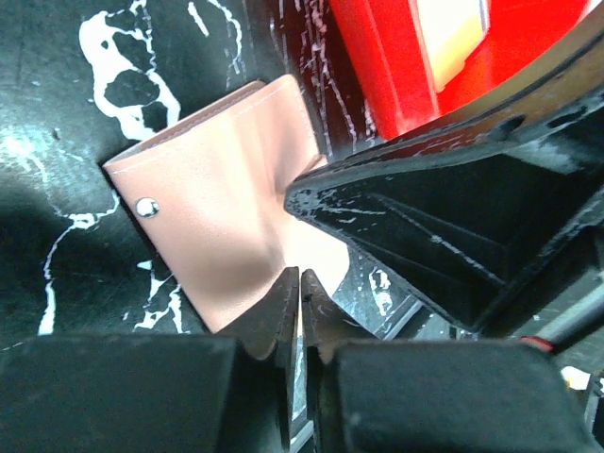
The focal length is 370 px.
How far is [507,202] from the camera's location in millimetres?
103

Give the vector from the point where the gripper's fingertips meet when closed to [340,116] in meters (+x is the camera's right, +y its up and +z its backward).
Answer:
(0.021, 0.078, -0.042)

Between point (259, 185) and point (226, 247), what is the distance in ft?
0.088

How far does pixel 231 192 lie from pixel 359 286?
0.416 feet

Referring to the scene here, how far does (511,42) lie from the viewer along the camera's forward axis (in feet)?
0.729

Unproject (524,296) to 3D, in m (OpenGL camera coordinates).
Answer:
(0.060, -0.018, -0.100)

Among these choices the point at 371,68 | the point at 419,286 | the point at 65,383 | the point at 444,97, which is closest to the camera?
the point at 65,383

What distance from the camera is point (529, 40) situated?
21.8cm

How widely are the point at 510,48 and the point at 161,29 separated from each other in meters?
0.203

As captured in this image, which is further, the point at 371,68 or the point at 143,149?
the point at 371,68

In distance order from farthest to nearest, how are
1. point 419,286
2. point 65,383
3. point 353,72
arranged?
point 353,72
point 419,286
point 65,383

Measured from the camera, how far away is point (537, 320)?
3.68 inches

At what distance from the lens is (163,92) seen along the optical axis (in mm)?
122

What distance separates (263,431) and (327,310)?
0.147 ft

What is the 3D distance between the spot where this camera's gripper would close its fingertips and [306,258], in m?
0.029

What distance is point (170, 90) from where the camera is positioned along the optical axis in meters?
0.123

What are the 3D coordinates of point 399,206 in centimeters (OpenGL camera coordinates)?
(3.1, 0.8, -11.8)

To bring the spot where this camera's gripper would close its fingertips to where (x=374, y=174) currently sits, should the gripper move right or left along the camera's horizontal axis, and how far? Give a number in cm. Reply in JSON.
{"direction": "right", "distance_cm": 2.4}

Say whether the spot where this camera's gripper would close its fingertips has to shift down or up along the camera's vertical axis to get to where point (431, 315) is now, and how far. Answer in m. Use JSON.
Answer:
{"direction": "down", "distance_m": 0.057}

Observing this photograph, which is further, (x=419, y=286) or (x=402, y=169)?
(x=419, y=286)

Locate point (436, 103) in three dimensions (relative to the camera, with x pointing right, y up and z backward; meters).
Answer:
(0.063, 0.060, -0.172)

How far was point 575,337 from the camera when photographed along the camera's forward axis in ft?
0.302

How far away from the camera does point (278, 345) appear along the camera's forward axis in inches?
2.89

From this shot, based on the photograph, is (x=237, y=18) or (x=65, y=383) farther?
(x=237, y=18)

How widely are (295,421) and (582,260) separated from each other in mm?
89

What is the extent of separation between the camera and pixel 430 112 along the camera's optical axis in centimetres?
17.4

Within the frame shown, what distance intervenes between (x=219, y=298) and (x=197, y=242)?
27 millimetres
